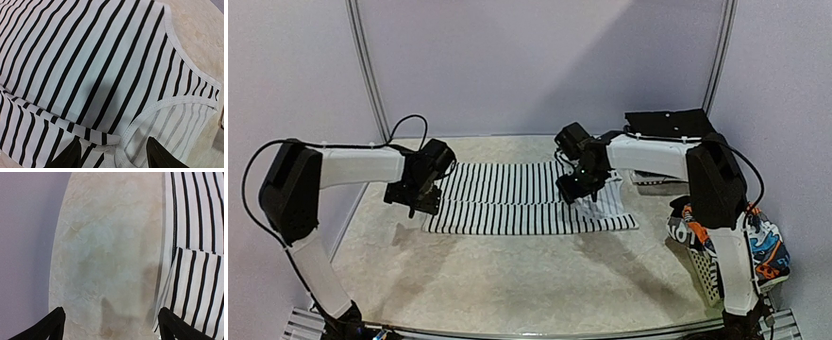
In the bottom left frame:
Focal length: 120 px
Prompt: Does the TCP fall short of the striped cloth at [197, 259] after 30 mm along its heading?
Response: yes

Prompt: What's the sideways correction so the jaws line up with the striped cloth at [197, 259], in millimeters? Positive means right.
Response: 112

